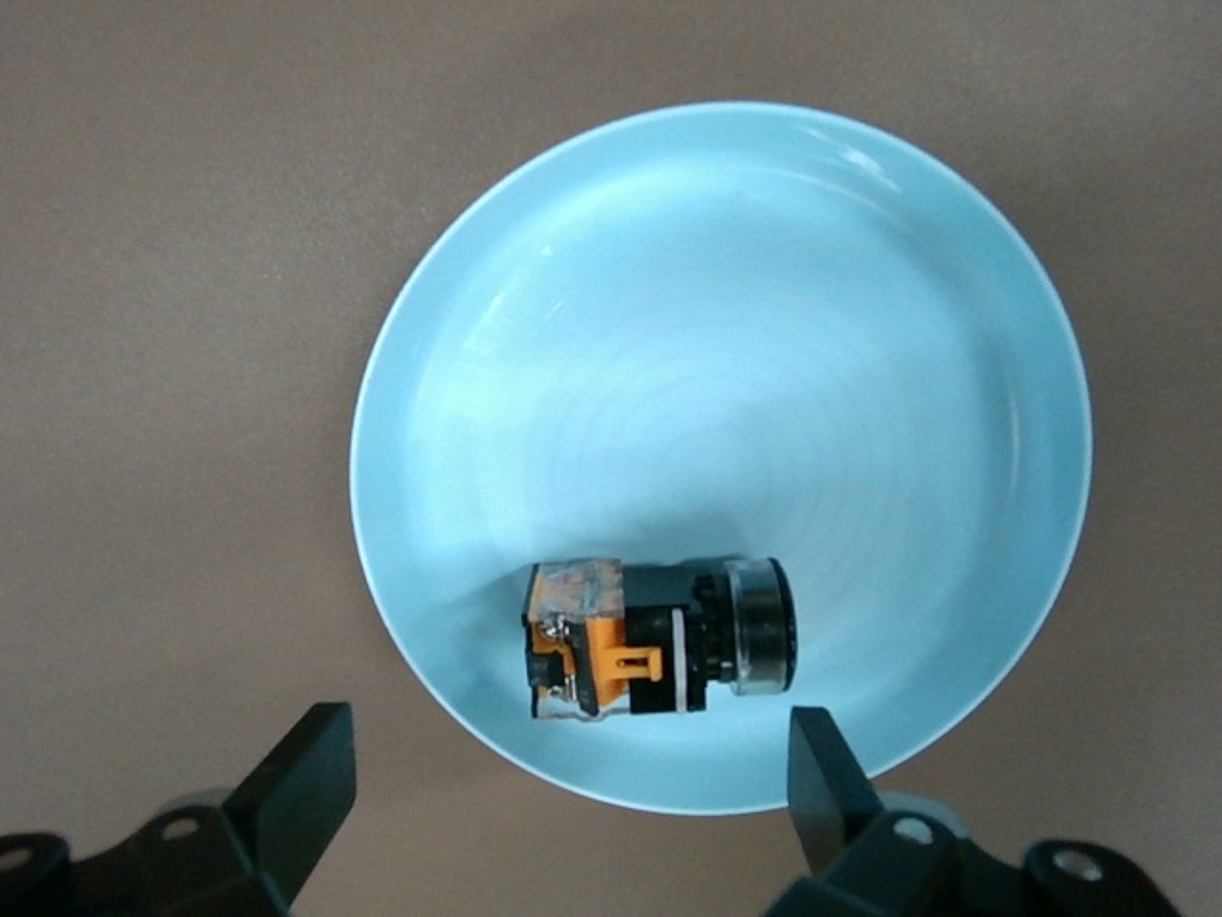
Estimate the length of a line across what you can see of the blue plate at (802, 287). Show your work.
True size ≈ 18.4 cm
Edges: (367, 576), (1074, 336)
Size in pixels = √((1074 - 367)² + (576 - 336)²) = 747 px
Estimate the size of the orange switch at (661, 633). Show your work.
True size ≈ 6.7 cm
Edges: (525, 646), (796, 622)
Size in pixels = √((796 - 525)² + (646 - 622)²) = 272 px
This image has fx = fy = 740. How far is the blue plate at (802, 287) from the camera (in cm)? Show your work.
Distance from the camera = focal length · true size / size in pixels = 740 · 18.4 / 747 = 18.2 cm
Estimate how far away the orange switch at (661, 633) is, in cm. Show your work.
Distance from the camera = focal length · true size / size in pixels = 740 · 6.7 / 272 = 18.2 cm
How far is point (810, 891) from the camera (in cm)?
8.5
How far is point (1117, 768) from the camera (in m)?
0.233
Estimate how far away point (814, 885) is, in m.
0.086
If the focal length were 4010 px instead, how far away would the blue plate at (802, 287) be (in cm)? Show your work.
Distance from the camera = focal length · true size / size in pixels = 4010 · 18.4 / 747 = 98.8 cm
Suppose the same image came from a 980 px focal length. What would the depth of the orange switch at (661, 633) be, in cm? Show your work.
Distance from the camera = focal length · true size / size in pixels = 980 · 6.7 / 272 = 24.1 cm
